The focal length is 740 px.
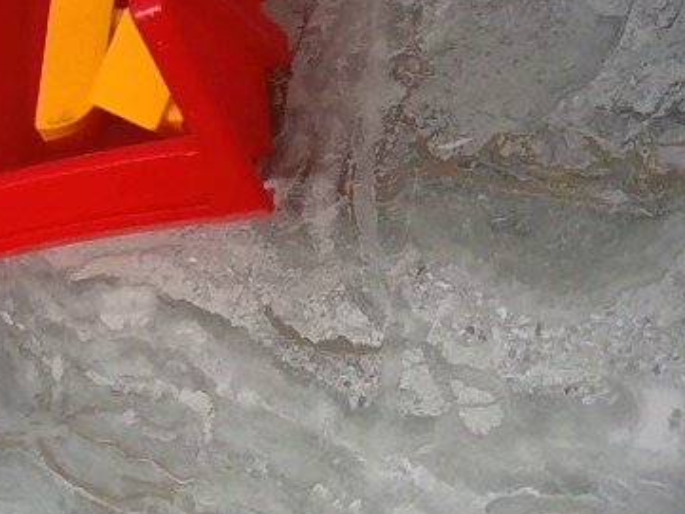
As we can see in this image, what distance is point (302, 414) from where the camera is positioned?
0.228 metres

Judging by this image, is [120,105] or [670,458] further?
[120,105]

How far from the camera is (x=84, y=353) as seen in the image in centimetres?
26.0

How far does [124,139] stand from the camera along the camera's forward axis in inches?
9.73

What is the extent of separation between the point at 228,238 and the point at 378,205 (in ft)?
0.172

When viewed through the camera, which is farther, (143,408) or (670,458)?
(143,408)

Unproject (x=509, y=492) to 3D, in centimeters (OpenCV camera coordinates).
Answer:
(4.5, 6.4, 20.3)

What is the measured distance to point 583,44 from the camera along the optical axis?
208mm

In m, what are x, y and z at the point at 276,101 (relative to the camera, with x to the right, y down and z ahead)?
(-0.022, -0.051, 0.242)

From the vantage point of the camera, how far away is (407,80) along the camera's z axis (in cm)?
22.6

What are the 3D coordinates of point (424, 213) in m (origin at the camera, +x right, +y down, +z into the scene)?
(0.024, -0.013, 0.220)

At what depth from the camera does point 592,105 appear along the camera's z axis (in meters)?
0.206

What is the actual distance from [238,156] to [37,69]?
125mm

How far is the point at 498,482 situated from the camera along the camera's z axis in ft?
0.672

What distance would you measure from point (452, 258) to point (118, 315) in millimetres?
119

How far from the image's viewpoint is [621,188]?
201 mm

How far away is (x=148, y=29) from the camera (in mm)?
171

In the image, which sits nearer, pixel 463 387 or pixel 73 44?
pixel 463 387

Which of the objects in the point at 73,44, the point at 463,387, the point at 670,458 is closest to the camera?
the point at 670,458

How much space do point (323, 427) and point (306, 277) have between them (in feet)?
0.152

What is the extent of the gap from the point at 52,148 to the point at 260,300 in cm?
9.5

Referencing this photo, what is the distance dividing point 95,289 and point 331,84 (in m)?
0.110

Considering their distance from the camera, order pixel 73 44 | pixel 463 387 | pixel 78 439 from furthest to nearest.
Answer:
pixel 78 439 > pixel 73 44 > pixel 463 387
